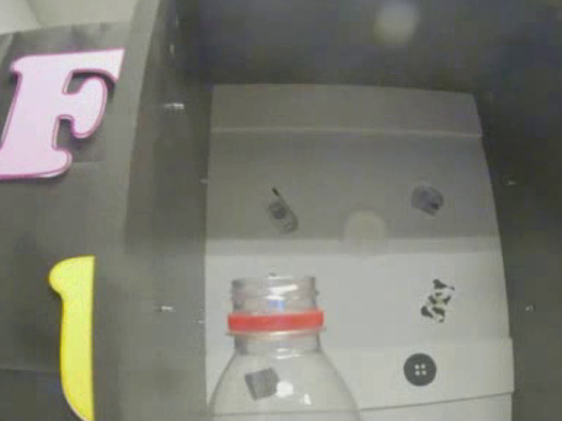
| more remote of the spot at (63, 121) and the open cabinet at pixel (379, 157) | The spot at (63, 121). |
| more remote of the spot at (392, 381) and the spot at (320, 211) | The spot at (320, 211). |
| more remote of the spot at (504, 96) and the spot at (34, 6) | The spot at (34, 6). |
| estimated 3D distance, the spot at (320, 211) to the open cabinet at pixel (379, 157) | 12.0 cm. |
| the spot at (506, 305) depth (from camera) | 52.7 cm. |
